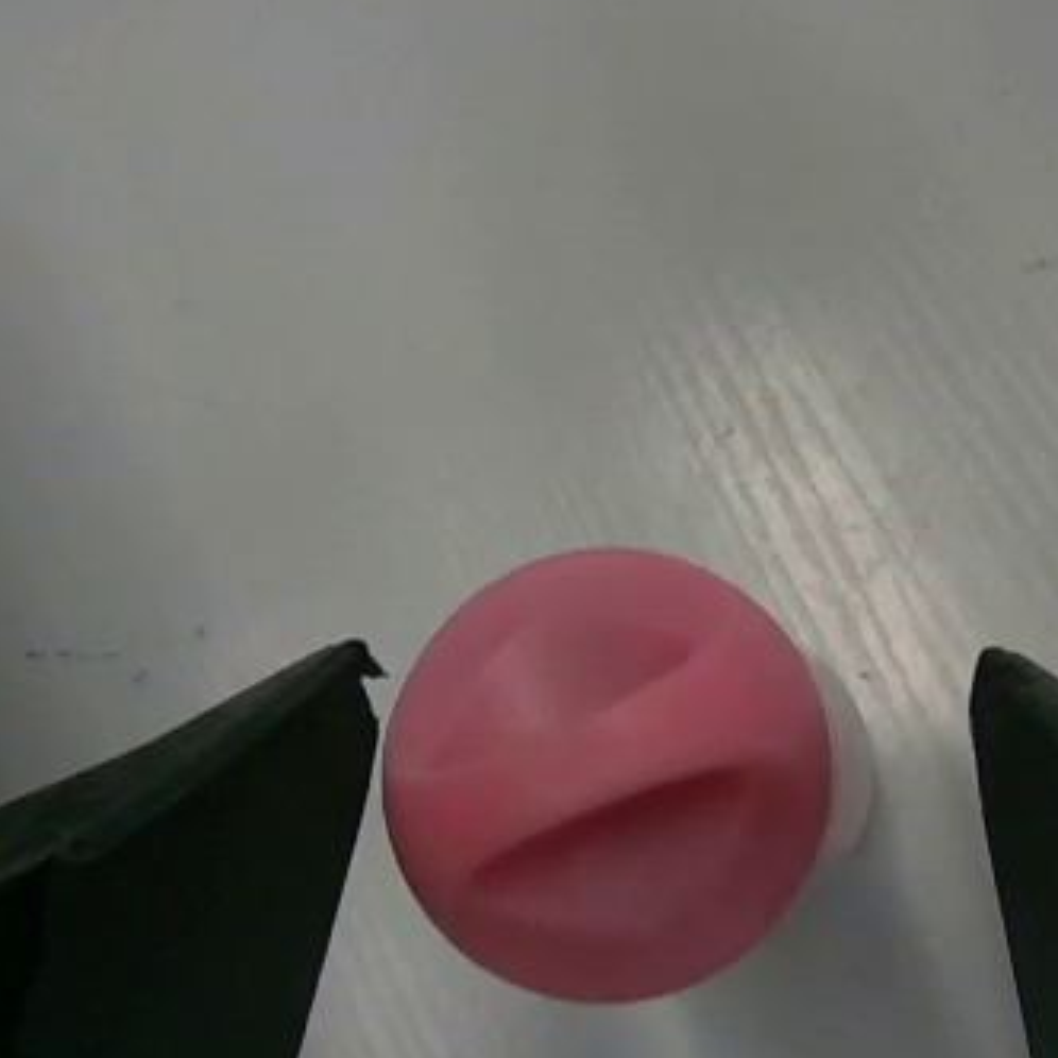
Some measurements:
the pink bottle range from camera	10 cm.
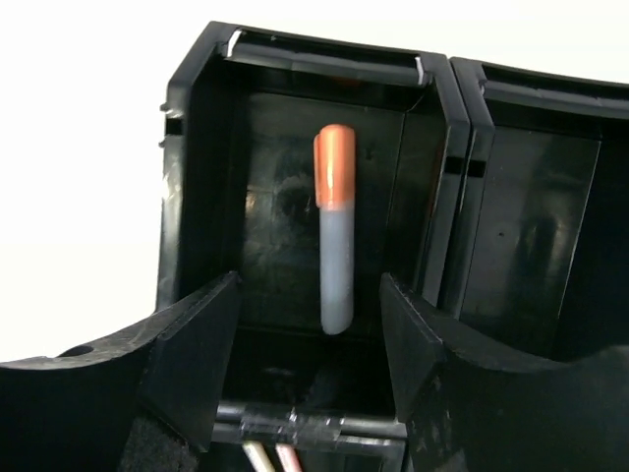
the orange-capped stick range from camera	22 cm.
